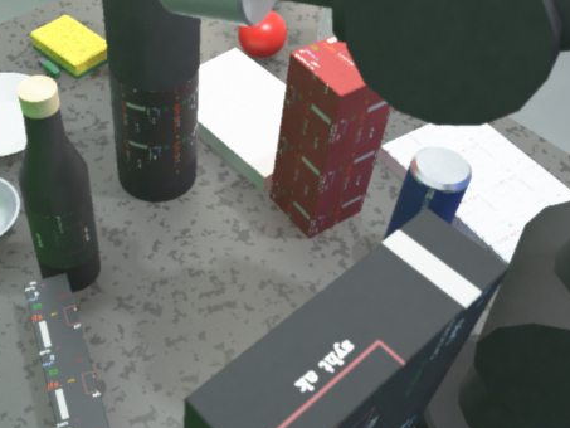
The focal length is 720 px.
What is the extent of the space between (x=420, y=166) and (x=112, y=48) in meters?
0.29

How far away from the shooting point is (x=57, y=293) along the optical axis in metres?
0.63

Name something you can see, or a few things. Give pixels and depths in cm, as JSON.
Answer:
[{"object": "box", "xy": [73, 393], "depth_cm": 56.9}, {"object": "bottle", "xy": [55, 189], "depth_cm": 56.8}]

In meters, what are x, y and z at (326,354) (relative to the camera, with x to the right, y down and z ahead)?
(0.019, 0.067, 0.351)

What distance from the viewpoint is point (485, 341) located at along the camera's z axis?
485 mm

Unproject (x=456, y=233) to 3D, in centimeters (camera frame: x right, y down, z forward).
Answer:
(9.2, 1.0, 40.9)

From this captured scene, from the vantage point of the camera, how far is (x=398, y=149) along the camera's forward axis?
826 mm

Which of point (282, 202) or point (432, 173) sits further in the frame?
point (282, 202)

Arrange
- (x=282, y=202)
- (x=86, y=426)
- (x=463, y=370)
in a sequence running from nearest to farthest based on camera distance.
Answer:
1. (x=86, y=426)
2. (x=463, y=370)
3. (x=282, y=202)

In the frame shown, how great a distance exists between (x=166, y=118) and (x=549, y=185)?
1.377ft

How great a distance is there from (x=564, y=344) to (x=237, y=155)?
0.42m

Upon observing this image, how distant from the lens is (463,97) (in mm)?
402

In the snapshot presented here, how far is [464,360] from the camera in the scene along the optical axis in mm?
642

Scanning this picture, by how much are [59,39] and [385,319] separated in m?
0.68

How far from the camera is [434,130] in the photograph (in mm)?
853

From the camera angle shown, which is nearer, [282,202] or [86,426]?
[86,426]

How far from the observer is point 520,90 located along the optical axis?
0.38m

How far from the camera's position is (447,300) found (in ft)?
1.25
